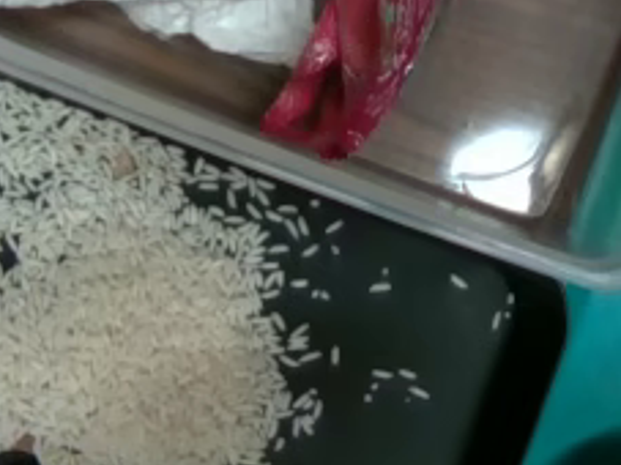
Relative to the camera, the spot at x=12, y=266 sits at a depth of 31cm.
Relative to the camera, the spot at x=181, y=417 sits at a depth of 31cm.
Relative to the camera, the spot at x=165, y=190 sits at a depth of 30cm.
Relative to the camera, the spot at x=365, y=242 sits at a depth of 30cm.
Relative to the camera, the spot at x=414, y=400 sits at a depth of 30cm.
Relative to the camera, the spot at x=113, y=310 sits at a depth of 31cm.
